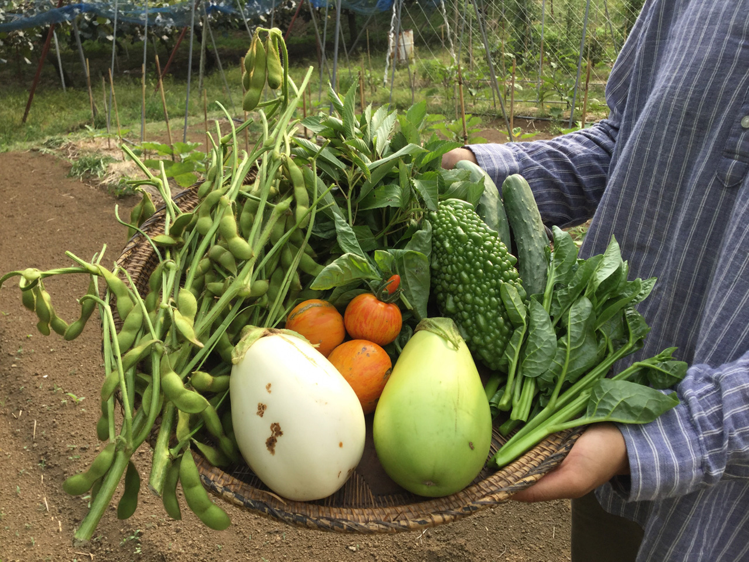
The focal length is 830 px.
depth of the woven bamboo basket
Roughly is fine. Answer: That's 70 centimeters.
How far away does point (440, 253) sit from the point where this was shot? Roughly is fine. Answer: I'd say 80 centimeters.
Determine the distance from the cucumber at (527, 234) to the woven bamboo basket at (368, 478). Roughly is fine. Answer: I get 31 centimeters.
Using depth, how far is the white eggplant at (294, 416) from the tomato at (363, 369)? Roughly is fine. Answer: Approximately 10 centimeters.
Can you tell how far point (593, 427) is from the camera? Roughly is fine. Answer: That's 71 centimeters.
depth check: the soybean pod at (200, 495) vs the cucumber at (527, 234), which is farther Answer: The cucumber, it's more distant.
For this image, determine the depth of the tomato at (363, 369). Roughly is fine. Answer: 72 centimeters or so.
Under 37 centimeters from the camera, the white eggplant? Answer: No
